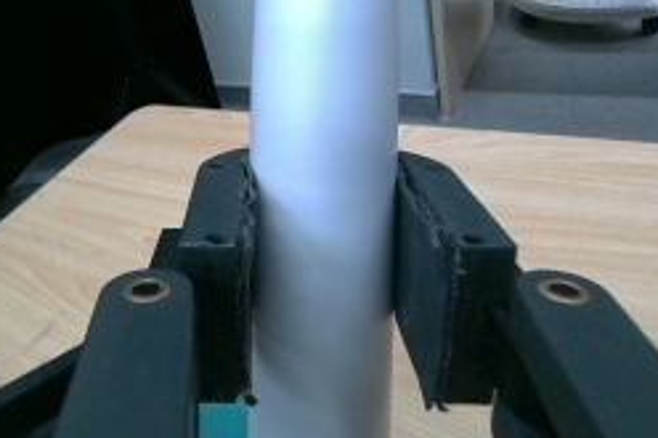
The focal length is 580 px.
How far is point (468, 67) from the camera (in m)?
1.634
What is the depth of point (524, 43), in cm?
173.0
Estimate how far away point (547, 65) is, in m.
1.597
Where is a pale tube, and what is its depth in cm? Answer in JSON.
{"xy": [327, 67], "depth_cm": 8.8}
